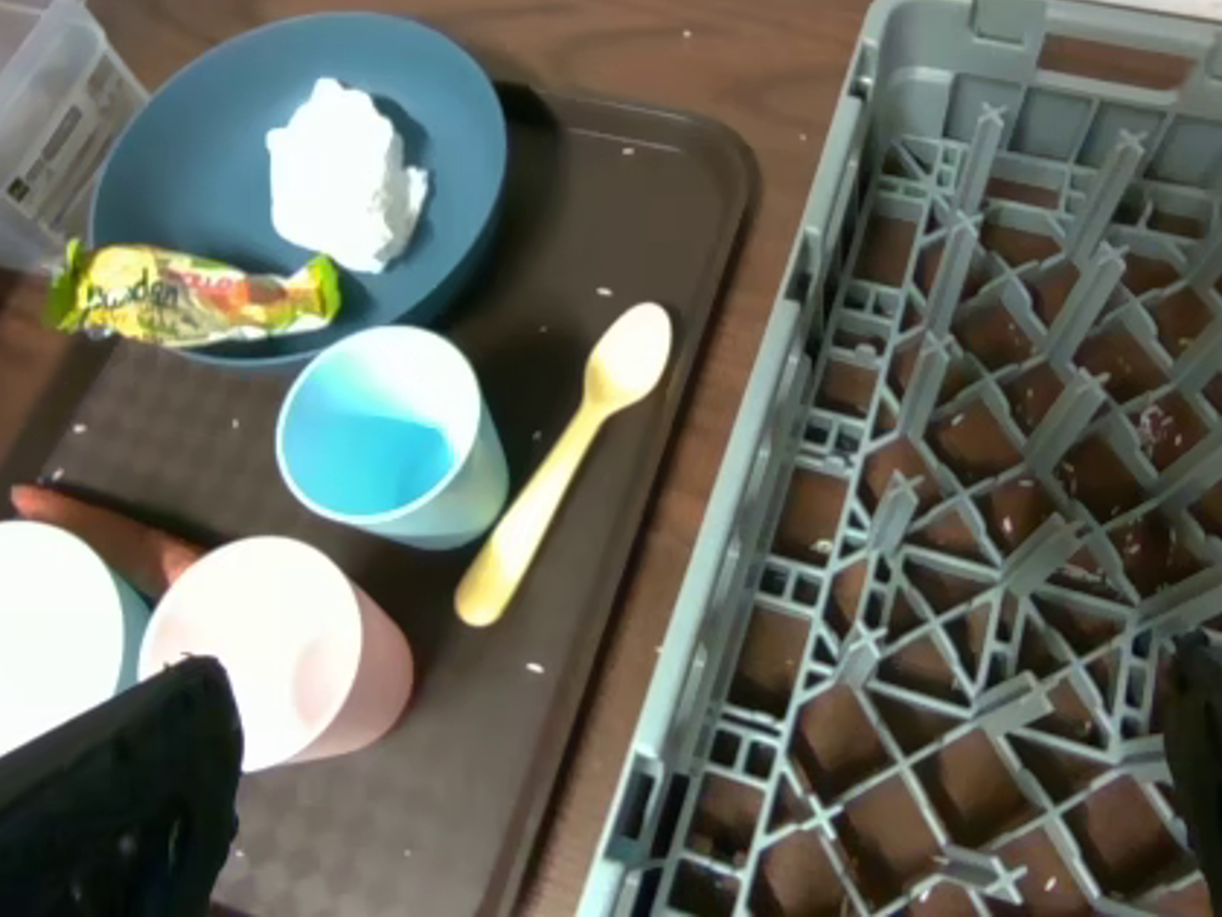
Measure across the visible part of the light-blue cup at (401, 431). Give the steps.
True span ≈ 8.4 cm
Edges: (289, 394), (504, 466)
Span in pixels = √((504 − 289)² + (466 − 394)²) = 227 px
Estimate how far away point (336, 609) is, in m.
0.32
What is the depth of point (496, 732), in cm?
37.4
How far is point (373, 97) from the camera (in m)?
0.50
